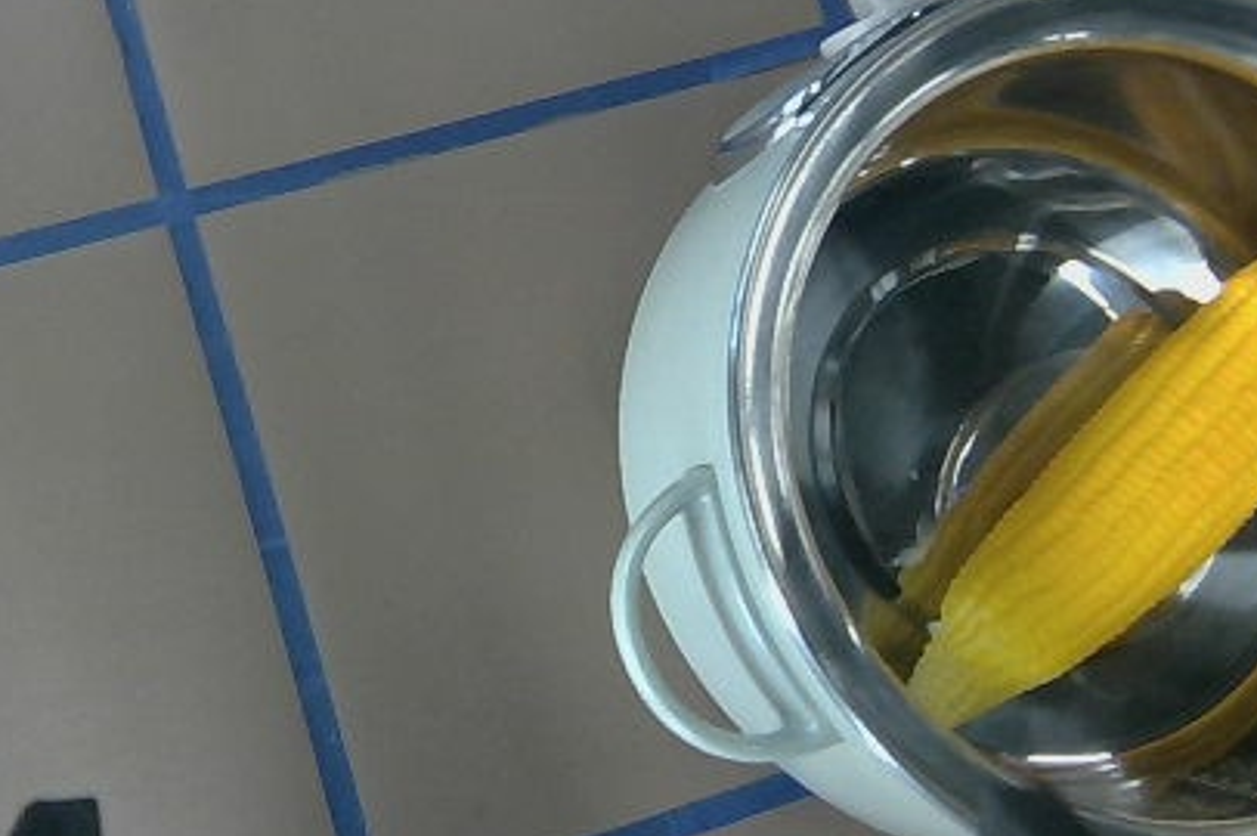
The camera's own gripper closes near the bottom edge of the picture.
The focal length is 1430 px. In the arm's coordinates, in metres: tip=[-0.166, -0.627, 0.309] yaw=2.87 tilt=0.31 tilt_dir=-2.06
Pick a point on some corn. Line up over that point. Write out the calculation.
Corn: pixel (1246, 391)
Going straight down, the gripper lands at: (392, 676)
Gap right in the image ≈ 0.234 m
Gap up in the image ≈ 0.080 m
Image right, in the arm's axes = (cos(yaw), sin(yaw)) = (cos(2.87), sin(2.87)) = (-0.963, 0.268)
Image up, in the arm's axes = (-sin(yaw), cos(yaw)) = (-0.268, -0.963)
Move = gap right × image right + gap up × image up = 0.234 × (-0.963, 0.268) + 0.080 × (-0.268, -0.963) = (-0.247, -0.014) m
Target = tip + move = (-0.166, -0.627) + (-0.247, -0.014) = (-0.413, -0.641) m
Distance to move = √((-0.247)² + (-0.014)²) = 0.247 m
Lined up to begin with (within 0.02 m)? 0.247 ≥ 0.02, so no
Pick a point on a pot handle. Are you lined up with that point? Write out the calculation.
Pot handle: pixel (688, 500)
Going straight down, the gripper lands at: (392, 676)
Gap right in the image ≈ 0.067 m
Gap up in the image ≈ 0.049 m
Image right, in the arm's axes = (cos(yaw), sin(yaw)) = (cos(2.87), sin(2.87)) = (-0.963, 0.268)
Image up, in the arm's axes = (-sin(yaw), cos(yaw)) = (-0.268, -0.963)
Move = gap right × image right + gap up × image up = 0.067 × (-0.963, 0.268) + 0.049 × (-0.268, -0.963) = (-0.078, -0.029) m
Target = tip + move = (-0.166, -0.627) + (-0.078, -0.029) = (-0.244, -0.656) m
Distance to move = √((-0.078)² + (-0.029)²) = 0.083 m
Lined up (within 0.02 m)? 0.083 ≥ 0.02, so no
